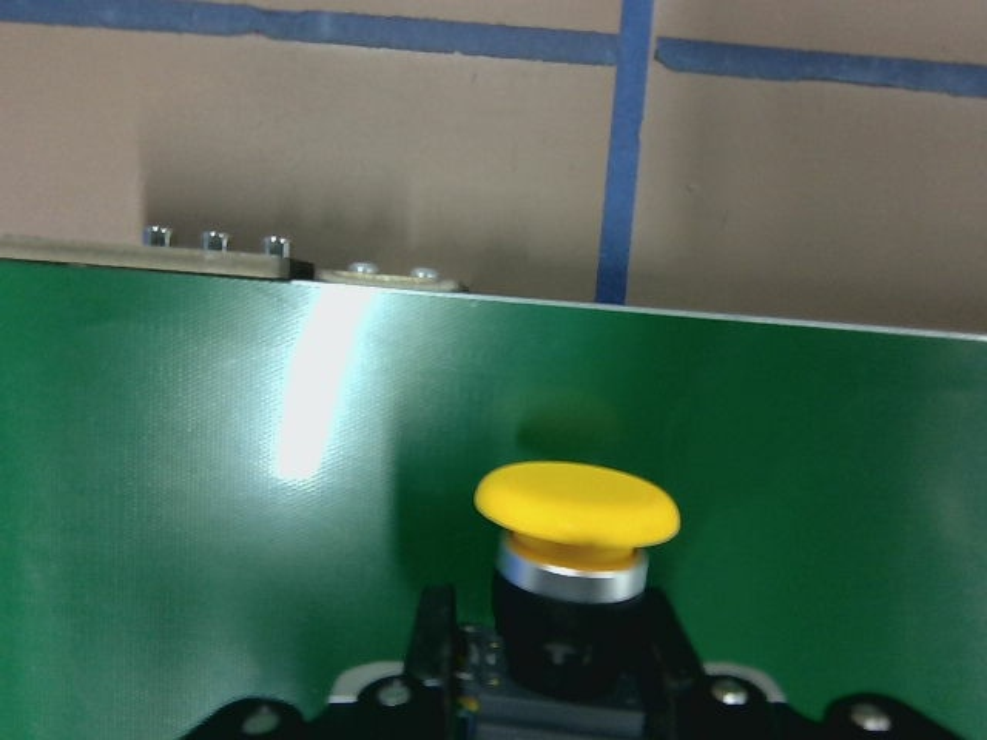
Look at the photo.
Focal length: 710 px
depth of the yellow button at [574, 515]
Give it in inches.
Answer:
5.3 inches
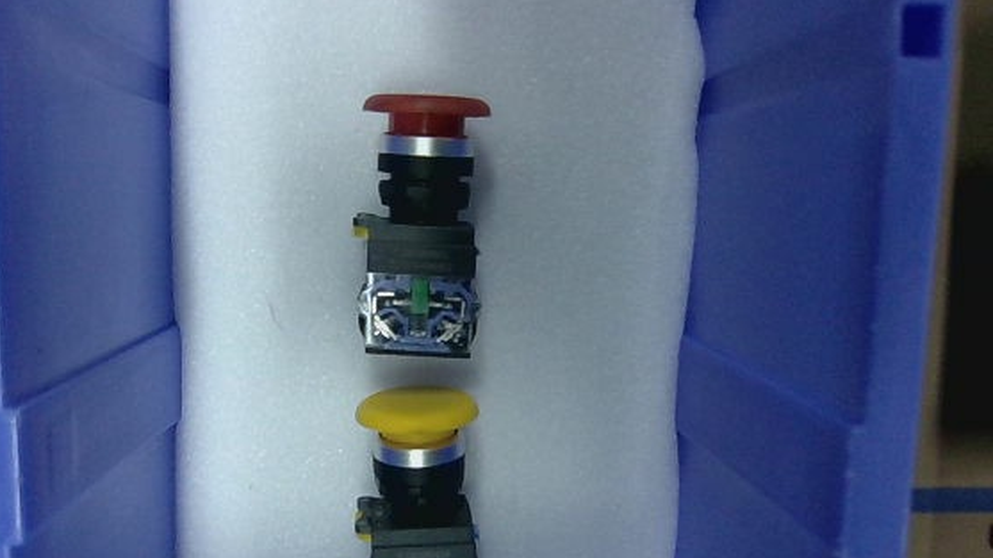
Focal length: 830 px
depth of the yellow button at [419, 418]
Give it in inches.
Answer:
10.0 inches
